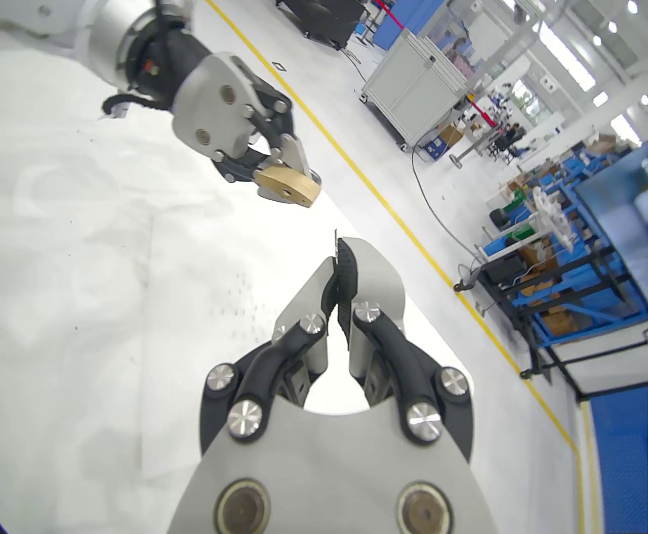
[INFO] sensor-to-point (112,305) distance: 0.26 m
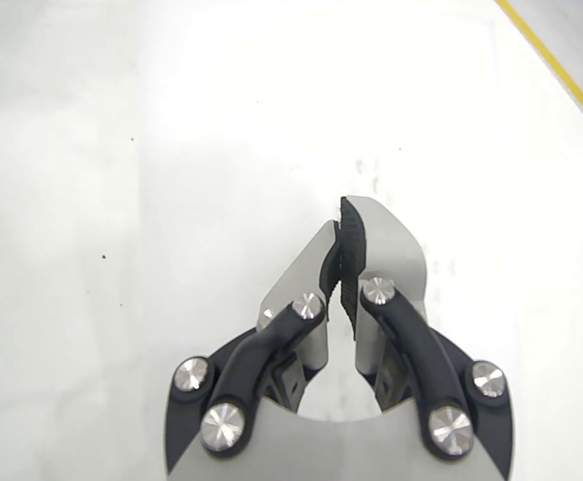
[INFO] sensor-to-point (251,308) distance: 0.20 m
